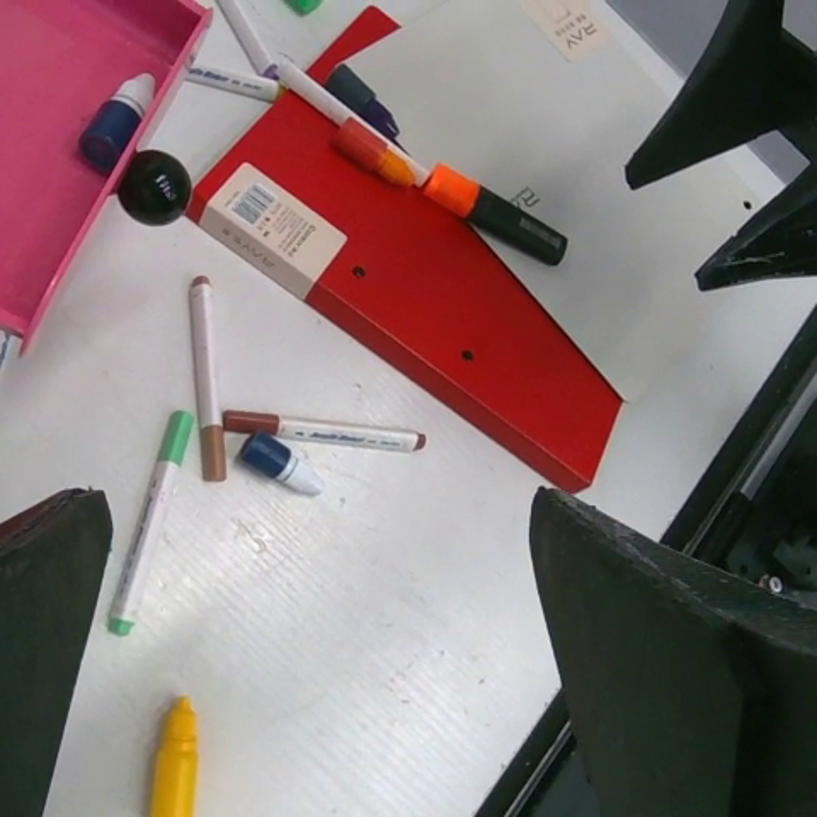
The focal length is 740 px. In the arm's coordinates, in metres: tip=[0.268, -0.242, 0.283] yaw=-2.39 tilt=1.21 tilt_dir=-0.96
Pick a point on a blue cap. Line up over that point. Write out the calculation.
Blue cap: at (266, 455)
Spot straight below the gripper: (148, 597)
Offset right in the picture: about 0.055 m
Offset up in the picture: about 0.077 m
Picture right, in the arm's axes = (cos(yaw), sin(yaw)) = (cos(-2.39), sin(-2.39)) = (-0.731, -0.683)
Picture up, in the arm's axes = (-sin(yaw), cos(yaw)) = (0.683, -0.731)
Move = offset right * picture right + offset up * picture up = 0.055 * (-0.731, -0.683) + 0.077 * (0.683, -0.731) = (0.012, -0.094) m
Goal = tip + move = (0.268, -0.242) + (0.012, -0.094) = (0.280, -0.336) m
Length of the move = sqrt(0.012^2 + (-0.094)^2) = 0.095 m
Lined up to begin with (within 0.02 m)? 0.095 >= 0.02, so no
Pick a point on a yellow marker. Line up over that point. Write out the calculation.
Yellow marker: at (176, 773)
Spot straight below the gripper: (148, 597)
Offset right in the picture: about 0.016 m
Offset up in the picture: about -0.084 m
Picture right, in the arm's axes = (cos(yaw), sin(yaw)) = (cos(-2.39), sin(-2.39)) = (-0.731, -0.683)
Picture up, in the arm's axes = (-sin(yaw), cos(yaw)) = (0.683, -0.731)
Move = offset right * picture right + offset up * picture up = 0.016 * (-0.731, -0.683) + (-0.084) * (0.683, -0.731) = (-0.069, 0.050) m
Goal = tip + move = (0.268, -0.242) + (-0.069, 0.050) = (0.199, -0.192) m
Length of the move = sqrt((-0.069)^2 + 0.050^2) = 0.085 m
Lined up to begin with (within 0.02 m)? 0.085 >= 0.02, so no
